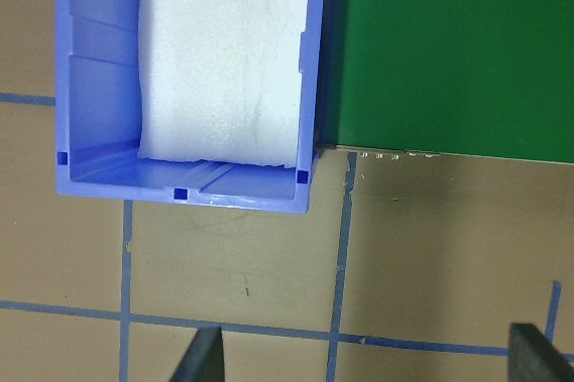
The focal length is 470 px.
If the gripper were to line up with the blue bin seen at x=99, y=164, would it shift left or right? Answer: In the photo, the blue bin seen at x=99, y=164 is found to the left of the gripper.
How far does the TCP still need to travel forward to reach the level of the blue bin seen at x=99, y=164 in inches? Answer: Only counting the approach direction, the blue bin seen at x=99, y=164 is forward of the fingertip plane by 9.9 inches.
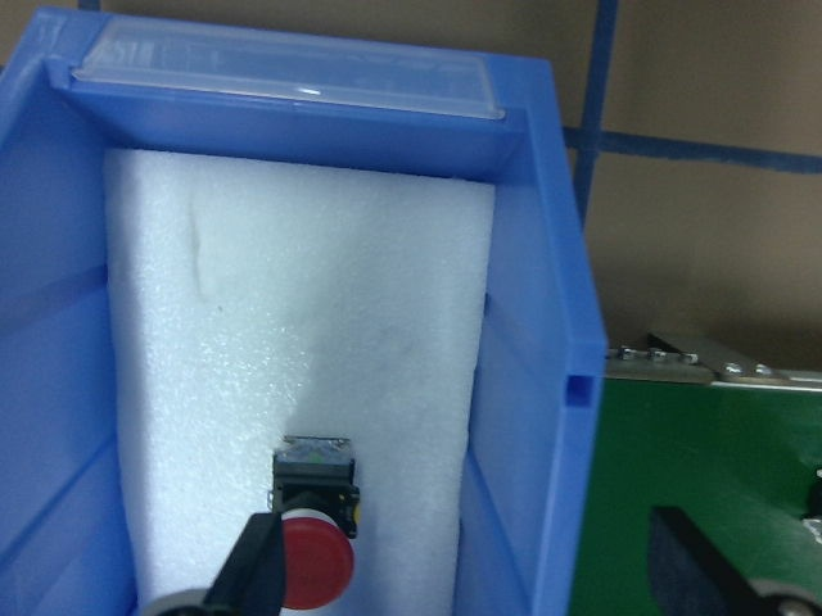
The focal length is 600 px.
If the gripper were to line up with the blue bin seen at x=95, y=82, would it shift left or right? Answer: In the photo, the blue bin seen at x=95, y=82 is found to the left of the gripper.
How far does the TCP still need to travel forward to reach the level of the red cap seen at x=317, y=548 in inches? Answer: Only counting the approach direction, the red cap seen at x=317, y=548 is forward of the fingertip plane by 2.1 inches.
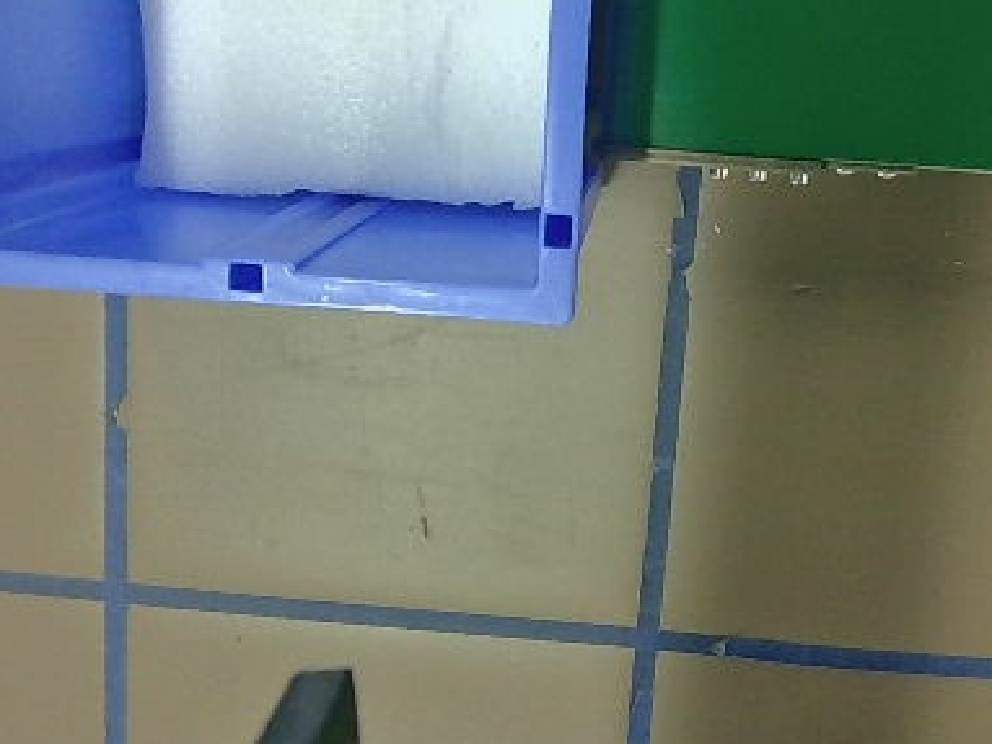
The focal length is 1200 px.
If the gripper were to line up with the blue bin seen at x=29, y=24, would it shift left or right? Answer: In the photo, the blue bin seen at x=29, y=24 is found to the left of the gripper.
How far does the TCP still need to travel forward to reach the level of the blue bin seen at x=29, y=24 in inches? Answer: Only counting the approach direction, the blue bin seen at x=29, y=24 is forward of the fingertip plane by 9.8 inches.
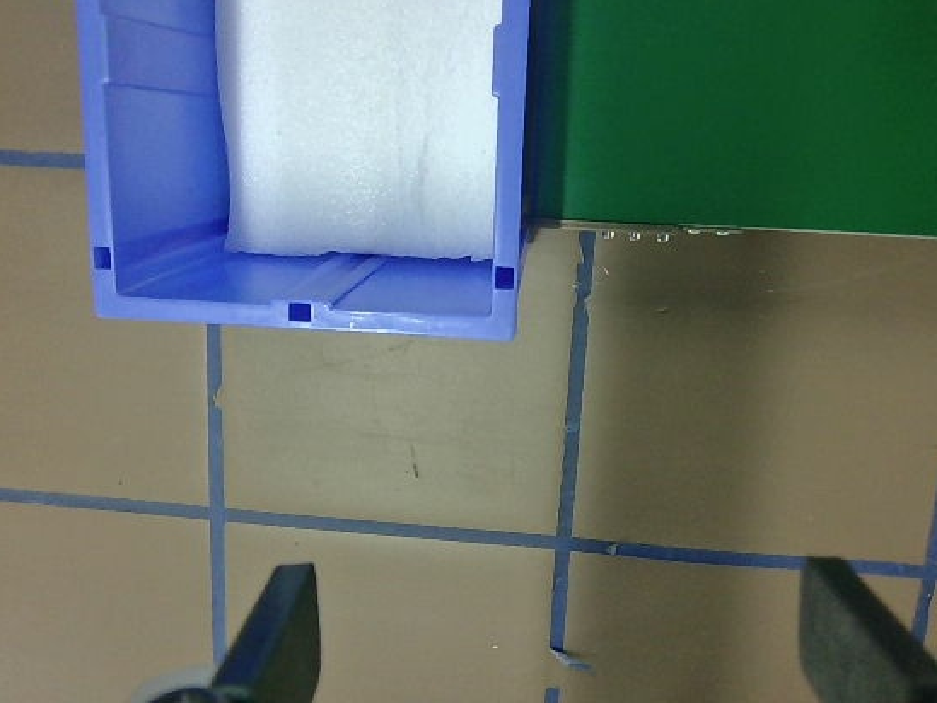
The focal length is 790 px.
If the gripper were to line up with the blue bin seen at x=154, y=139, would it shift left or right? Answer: In the photo, the blue bin seen at x=154, y=139 is found to the left of the gripper.
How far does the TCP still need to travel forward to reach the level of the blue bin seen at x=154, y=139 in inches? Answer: Only counting the approach direction, the blue bin seen at x=154, y=139 is forward of the fingertip plane by 9.9 inches.
